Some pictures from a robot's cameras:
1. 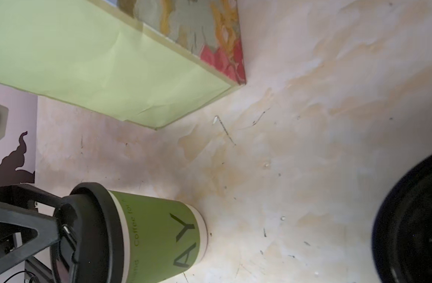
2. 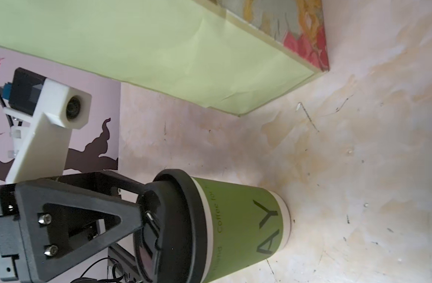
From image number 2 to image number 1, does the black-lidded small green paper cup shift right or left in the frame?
left
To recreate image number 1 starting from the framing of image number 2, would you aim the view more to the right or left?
right
